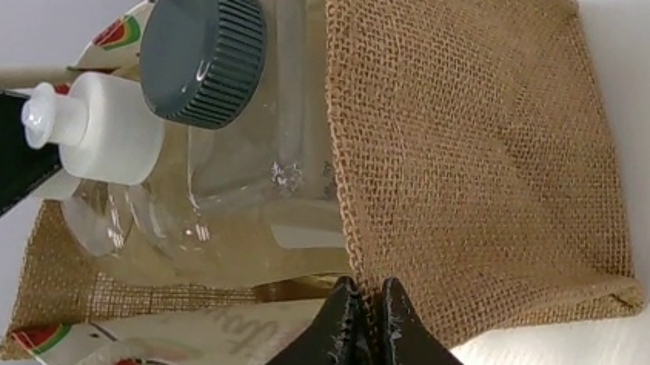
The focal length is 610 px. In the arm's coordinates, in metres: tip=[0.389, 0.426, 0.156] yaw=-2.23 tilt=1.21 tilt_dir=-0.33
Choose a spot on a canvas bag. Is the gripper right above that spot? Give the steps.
Canvas bag: at (476, 177)
Where the gripper would land: (569, 308)
Offset right in the picture ≈ 0.010 m, ignoring height (the point only appears left of the landing spot because of the viewpoint)
Offset up in the picture ≈ 0.033 m
Picture right, in the arm's axes = (cos(yaw), sin(yaw)) = (cos(-2.23), sin(-2.23)) = (-0.612, -0.790)
Picture up, in the arm's axes = (-sin(yaw), cos(yaw)) = (0.790, -0.612)
Move = offset right × picture right + offset up × picture up = 0.010 × (-0.612, -0.790) + 0.033 × (0.790, -0.612) = (0.020, -0.028) m
Goal = tip + move = (0.389, 0.426) + (0.020, -0.028) = (0.409, 0.398) m
Distance to move = √(0.020² + (-0.028)²) = 0.034 m
Lined up (within 0.02 m)? 0.034 ≥ 0.02, so no
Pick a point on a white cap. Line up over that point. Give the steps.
White cap: at (107, 136)
Where the gripper would land: (569, 308)
Offset right in the picture ≈ -0.059 m
Offset up in the picture ≈ 0.040 m
Picture right, in the arm's axes = (cos(yaw), sin(yaw)) = (cos(-2.23), sin(-2.23)) = (-0.612, -0.790)
Picture up, in the arm's axes = (-sin(yaw), cos(yaw)) = (0.790, -0.612)
Move = offset right × picture right + offset up × picture up = -0.059 × (-0.612, -0.790) + 0.040 × (0.790, -0.612) = (0.068, 0.022) m
Goal = tip + move = (0.389, 0.426) + (0.068, 0.022) = (0.457, 0.448) m
Distance to move = √(0.068² + 0.022²) = 0.071 m
Lined up already (within 0.02 m)? 0.071 ≥ 0.02, so no
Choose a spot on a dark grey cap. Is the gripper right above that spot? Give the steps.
Dark grey cap: at (204, 48)
Where the gripper would land: (569, 308)
Offset right in the picture ≈ -0.009 m
Offset up in the picture ≈ 0.050 m
Picture right, in the arm's axes = (cos(yaw), sin(yaw)) = (cos(-2.23), sin(-2.23)) = (-0.612, -0.790)
Picture up, in the arm's axes = (-sin(yaw), cos(yaw)) = (0.790, -0.612)
Move = offset right × picture right + offset up × picture up = -0.009 × (-0.612, -0.790) + 0.050 × (0.790, -0.612) = (0.045, -0.023) m
Goal = tip + move = (0.389, 0.426) + (0.045, -0.023) = (0.434, 0.403) m
Distance to move = √(0.045² + (-0.023)²) = 0.051 m
Lined up (within 0.02 m)? 0.051 ≥ 0.02, so no
